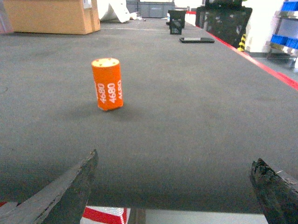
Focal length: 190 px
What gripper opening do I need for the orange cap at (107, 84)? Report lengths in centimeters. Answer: About 4.3 centimeters across.
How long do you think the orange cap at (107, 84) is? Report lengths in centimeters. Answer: Somewhere around 8.7 centimeters.
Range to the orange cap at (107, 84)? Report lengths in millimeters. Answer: It's 303 millimeters away.
